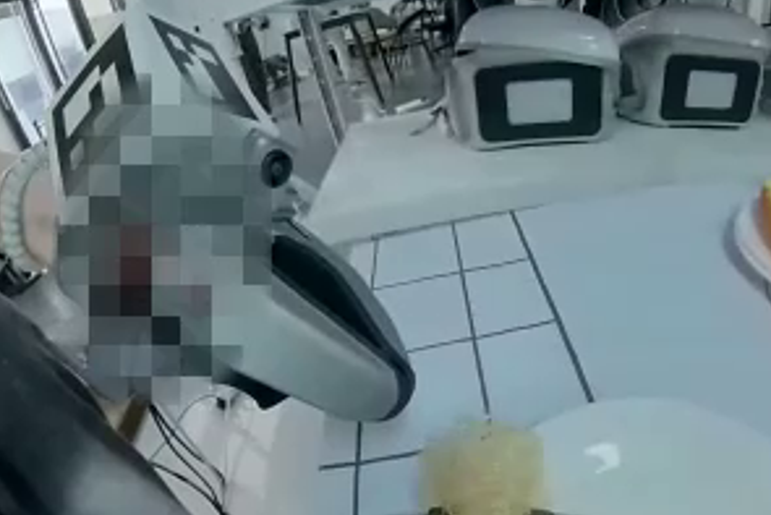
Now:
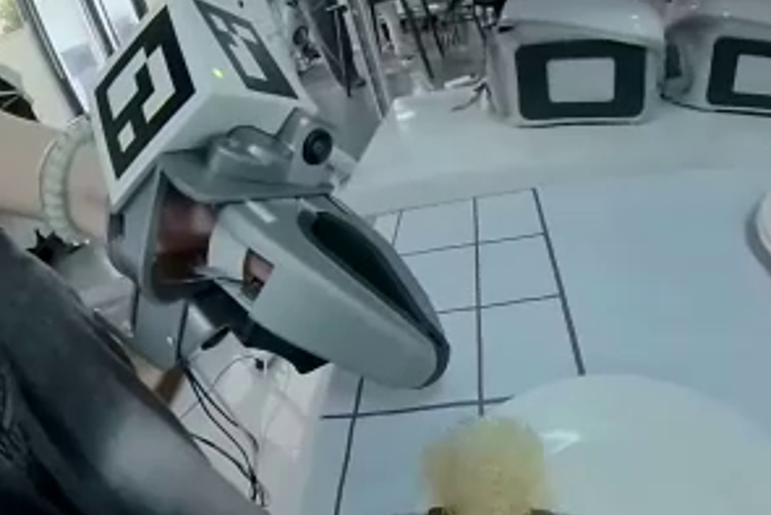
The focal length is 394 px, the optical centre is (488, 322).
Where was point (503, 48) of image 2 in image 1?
[461, 71]
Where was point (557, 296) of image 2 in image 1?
[553, 322]
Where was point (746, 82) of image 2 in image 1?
[697, 96]
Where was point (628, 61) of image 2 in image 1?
[585, 81]
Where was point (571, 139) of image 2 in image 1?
[531, 160]
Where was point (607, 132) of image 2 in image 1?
[566, 151]
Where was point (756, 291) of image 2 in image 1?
[743, 303]
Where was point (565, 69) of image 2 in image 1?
[524, 91]
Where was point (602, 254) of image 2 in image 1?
[590, 276]
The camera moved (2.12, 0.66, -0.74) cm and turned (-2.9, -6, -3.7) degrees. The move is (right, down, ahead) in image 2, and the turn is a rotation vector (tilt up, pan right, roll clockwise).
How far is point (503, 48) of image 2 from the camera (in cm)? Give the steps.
Same point in image 1: (461, 71)
Lens distortion: too large to triangulate
Depth by eye ≈ 62.6 cm
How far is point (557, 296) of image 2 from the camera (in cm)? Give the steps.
Same point in image 1: (553, 322)
Lens distortion: small
Corrected for the turn = (553, 322) rotated by (2.9, 6, 3.7) degrees = (597, 307)
Shift in x = 597 − 557 = 40 px
Pixels from centre = 597 − 488 = 109 px
Depth = (focal length × move right − pixels from centre × move ahead) / shift = (394 × 2.12 − 109 × (-0.74)) / 40 = (835.28 − (-80.66)) / 40 = 915.94 / 40 = 22.9 cm
